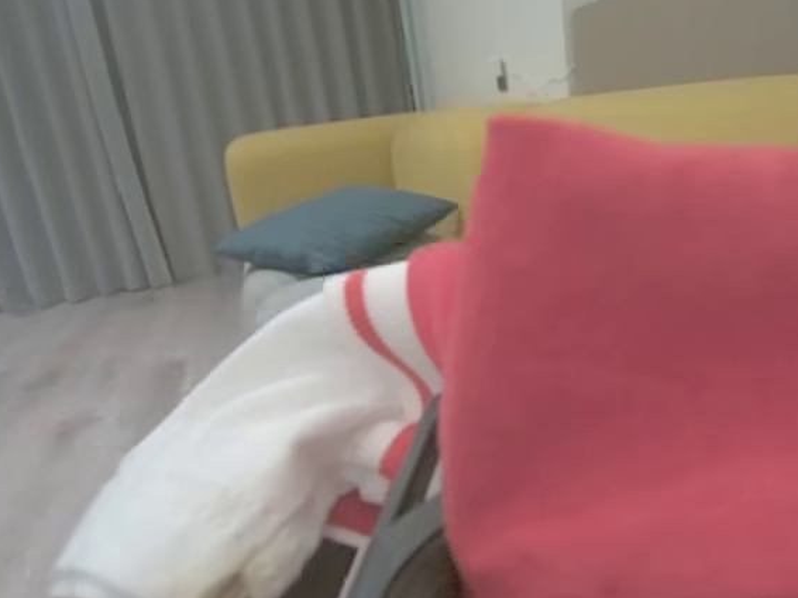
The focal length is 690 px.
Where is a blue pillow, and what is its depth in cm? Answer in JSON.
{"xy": [333, 234], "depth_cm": 165.5}
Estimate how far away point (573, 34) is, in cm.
179.2
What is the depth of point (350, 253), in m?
1.63
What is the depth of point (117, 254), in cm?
339.2
